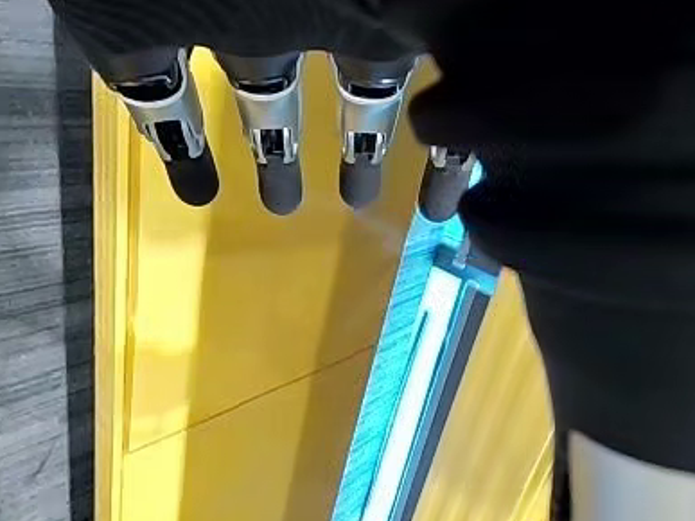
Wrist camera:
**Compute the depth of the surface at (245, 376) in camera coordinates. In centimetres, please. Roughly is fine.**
I'd estimate 65 centimetres.

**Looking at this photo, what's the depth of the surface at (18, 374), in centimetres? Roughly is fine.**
About 66 centimetres.

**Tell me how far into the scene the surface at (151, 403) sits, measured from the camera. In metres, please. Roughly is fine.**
Its depth is about 0.56 metres.

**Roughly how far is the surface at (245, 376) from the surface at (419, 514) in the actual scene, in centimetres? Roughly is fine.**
It comes to 38 centimetres.

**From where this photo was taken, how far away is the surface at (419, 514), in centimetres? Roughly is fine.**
I'd estimate 30 centimetres.

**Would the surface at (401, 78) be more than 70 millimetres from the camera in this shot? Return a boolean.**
true

